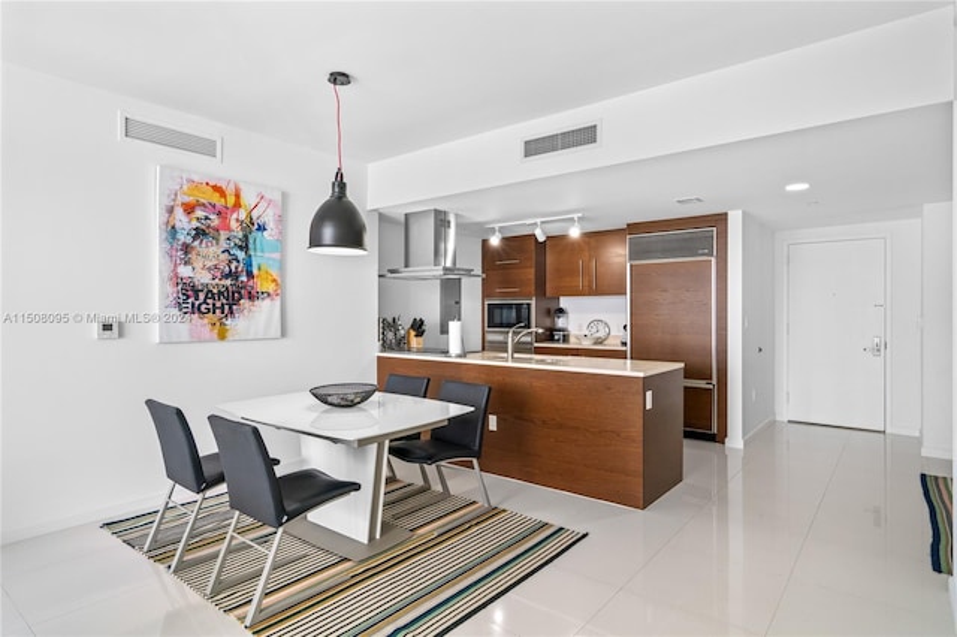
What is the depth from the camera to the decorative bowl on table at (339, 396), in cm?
315.4
